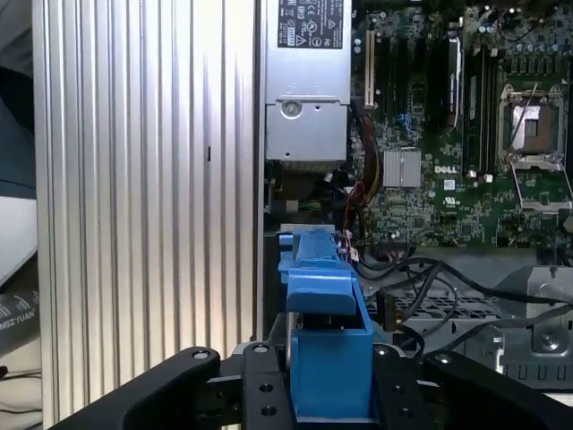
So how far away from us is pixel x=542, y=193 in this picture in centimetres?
42.0 cm
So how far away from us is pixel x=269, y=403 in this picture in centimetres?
8.5 cm
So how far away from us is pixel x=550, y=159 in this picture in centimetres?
41.5 cm
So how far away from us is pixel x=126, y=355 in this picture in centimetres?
44.1 cm
